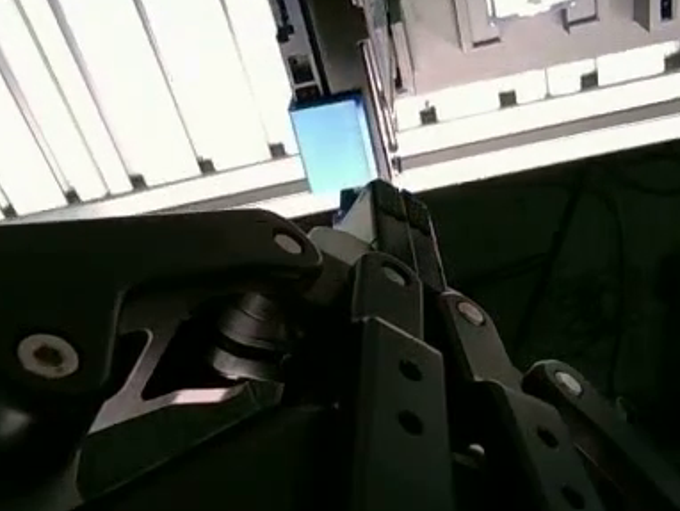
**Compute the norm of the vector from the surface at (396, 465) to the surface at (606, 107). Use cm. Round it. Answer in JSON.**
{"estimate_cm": 32}

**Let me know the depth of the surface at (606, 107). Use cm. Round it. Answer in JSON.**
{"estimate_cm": 35}

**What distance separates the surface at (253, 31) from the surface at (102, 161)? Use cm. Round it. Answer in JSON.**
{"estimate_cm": 11}

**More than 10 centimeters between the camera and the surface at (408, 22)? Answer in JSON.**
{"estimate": true}

